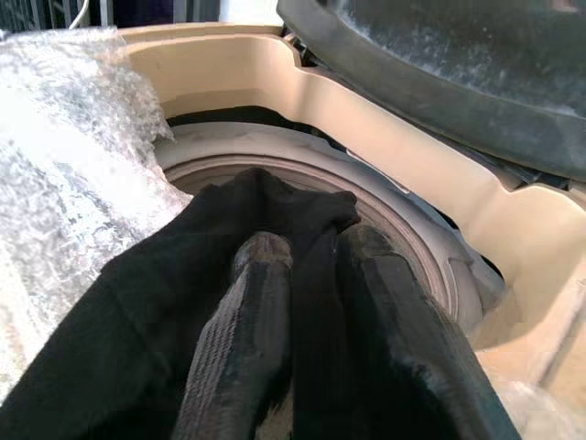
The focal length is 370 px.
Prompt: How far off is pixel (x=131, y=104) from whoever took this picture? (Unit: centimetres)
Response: 23.3

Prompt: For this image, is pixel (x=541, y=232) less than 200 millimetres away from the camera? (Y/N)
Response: N

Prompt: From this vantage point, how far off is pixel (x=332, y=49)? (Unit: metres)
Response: 0.423

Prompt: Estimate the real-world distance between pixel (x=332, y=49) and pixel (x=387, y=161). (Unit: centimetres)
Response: 14.4

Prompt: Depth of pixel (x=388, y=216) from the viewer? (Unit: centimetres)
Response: 46.8

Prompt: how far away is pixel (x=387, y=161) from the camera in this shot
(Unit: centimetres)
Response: 43.7

